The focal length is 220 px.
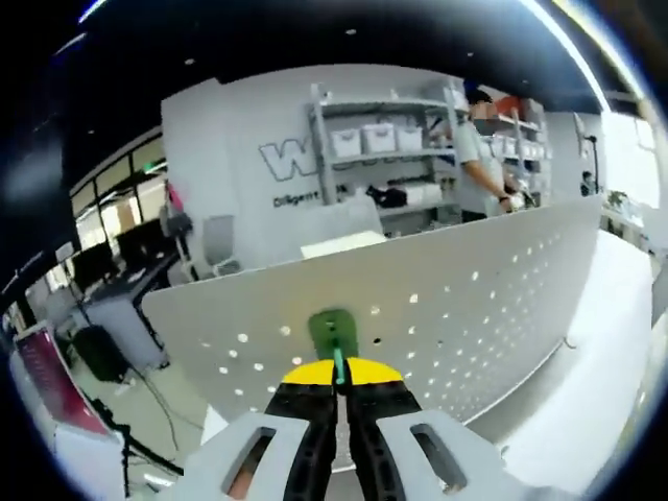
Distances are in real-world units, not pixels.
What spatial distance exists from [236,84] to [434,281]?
9.638 feet

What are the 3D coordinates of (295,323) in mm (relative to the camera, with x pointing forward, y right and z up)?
(113, -22, -36)

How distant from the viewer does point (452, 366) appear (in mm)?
164

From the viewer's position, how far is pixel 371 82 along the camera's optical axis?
6.927 feet

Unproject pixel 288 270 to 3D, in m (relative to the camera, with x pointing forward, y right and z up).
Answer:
(0.102, -0.023, -0.007)

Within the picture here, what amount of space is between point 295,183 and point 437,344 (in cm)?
249.1

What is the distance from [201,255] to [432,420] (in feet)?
8.883

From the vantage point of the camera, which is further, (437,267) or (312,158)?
(312,158)

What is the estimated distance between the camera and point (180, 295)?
0.310 feet

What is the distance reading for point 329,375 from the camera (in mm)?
90

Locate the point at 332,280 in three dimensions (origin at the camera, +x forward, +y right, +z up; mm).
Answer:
(108, -2, -12)

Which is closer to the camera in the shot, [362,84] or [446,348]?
[446,348]

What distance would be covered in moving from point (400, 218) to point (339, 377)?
266.9cm

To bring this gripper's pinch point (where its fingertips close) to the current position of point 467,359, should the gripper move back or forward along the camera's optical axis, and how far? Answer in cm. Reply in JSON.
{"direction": "forward", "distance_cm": 4.3}

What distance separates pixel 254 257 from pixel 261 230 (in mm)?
343

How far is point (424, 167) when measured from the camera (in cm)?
262.8

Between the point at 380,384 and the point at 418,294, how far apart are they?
6.3 centimetres

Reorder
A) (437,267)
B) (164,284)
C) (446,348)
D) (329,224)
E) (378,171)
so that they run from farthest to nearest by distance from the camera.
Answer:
(378,171) > (164,284) > (329,224) > (446,348) > (437,267)

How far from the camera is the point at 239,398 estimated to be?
128mm

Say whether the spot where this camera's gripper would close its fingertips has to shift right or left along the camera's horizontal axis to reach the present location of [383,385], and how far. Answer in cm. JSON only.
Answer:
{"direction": "right", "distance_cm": 2.1}

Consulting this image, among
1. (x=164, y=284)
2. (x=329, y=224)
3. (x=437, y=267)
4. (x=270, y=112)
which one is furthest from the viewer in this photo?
(x=270, y=112)

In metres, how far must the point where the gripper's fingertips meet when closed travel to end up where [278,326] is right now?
0.034

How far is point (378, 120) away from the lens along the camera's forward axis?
228.0cm

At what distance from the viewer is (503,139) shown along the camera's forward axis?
2.121 m

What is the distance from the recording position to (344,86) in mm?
2087

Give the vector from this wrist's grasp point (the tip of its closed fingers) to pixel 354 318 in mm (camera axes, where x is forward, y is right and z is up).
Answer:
(-6, 12, 16)

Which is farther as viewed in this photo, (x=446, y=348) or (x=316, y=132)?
(x=316, y=132)
